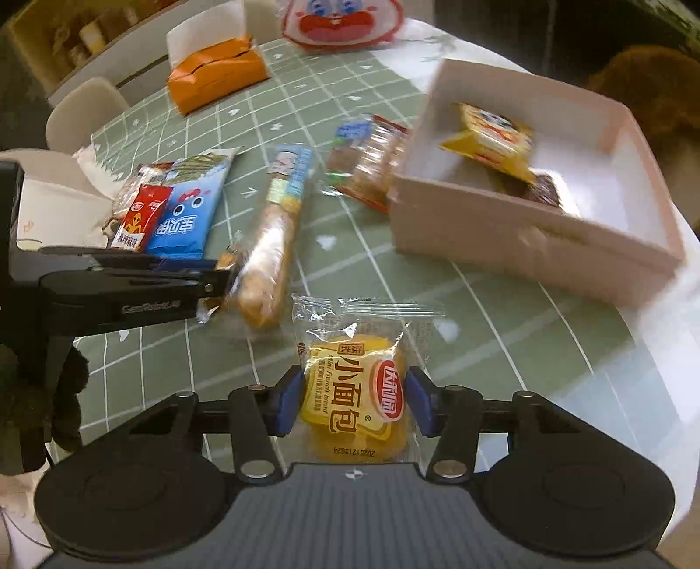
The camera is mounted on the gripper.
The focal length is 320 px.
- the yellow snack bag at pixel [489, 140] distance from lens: 0.230 meters
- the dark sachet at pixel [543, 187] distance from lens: 0.229 meters
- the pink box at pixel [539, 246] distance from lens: 0.169 meters
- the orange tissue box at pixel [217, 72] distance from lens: 0.385 meters
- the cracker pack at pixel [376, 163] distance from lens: 0.244 meters
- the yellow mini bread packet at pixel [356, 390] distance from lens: 0.123 meters
